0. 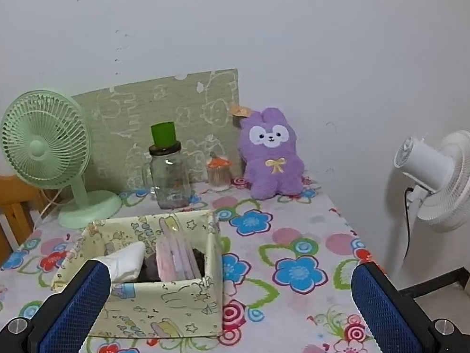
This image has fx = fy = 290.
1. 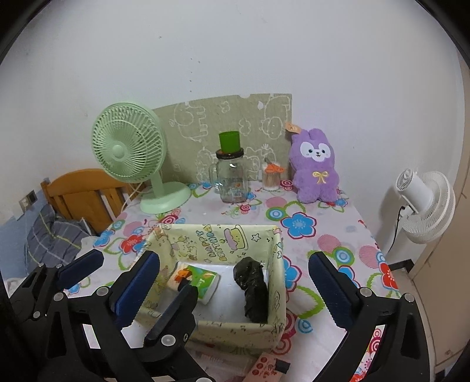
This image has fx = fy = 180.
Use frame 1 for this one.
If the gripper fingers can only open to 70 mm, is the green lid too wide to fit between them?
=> no
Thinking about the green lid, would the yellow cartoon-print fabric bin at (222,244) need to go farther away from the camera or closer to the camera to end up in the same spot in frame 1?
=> farther
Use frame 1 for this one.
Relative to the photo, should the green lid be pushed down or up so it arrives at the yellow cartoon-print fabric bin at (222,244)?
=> down
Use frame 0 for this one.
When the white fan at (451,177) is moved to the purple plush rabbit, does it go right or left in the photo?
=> left
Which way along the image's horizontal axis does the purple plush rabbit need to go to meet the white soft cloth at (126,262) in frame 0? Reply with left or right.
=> left
